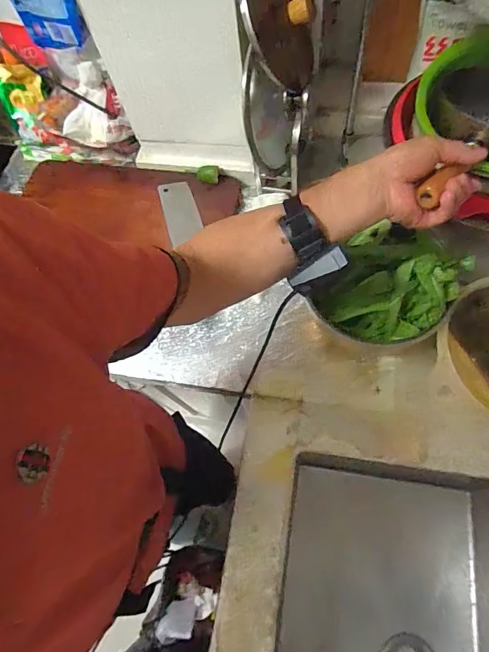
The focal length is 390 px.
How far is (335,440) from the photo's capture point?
62.3cm

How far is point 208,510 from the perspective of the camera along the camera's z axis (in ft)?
3.838

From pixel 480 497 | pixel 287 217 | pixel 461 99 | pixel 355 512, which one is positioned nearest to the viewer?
pixel 287 217

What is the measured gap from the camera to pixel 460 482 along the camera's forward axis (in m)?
0.756

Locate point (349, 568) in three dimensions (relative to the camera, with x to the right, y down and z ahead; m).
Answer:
(0.218, 0.479, 0.805)

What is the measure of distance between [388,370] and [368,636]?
0.524 metres

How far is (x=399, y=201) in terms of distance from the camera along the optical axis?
1.330ft

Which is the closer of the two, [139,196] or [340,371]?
[340,371]

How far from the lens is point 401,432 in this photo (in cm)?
61.7

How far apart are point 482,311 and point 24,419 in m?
0.613

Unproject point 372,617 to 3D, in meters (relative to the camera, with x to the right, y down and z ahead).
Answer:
(0.254, 0.552, 0.775)

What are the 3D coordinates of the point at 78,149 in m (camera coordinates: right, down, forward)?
(-0.350, -0.384, 0.856)

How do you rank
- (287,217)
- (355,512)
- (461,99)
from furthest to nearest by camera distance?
1. (355,512)
2. (461,99)
3. (287,217)

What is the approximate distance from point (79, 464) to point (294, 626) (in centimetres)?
71.9

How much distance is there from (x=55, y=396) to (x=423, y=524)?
31.04 inches

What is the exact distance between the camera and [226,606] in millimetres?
566

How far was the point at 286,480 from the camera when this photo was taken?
0.608 meters

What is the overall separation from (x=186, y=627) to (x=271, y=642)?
57.3cm

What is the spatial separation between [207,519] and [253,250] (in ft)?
3.199

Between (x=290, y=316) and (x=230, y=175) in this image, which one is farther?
(x=230, y=175)

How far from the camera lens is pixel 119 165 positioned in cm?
85.2

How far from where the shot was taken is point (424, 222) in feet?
1.409

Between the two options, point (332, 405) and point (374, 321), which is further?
point (332, 405)
